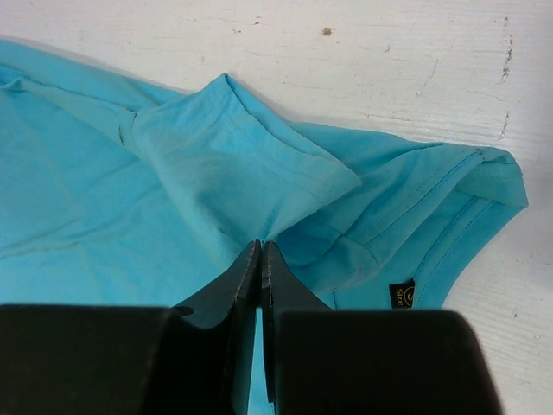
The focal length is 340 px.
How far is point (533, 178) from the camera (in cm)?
19.3
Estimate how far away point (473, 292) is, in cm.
21.0
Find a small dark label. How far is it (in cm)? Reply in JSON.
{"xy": [402, 296], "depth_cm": 21.9}
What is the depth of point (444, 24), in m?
0.204
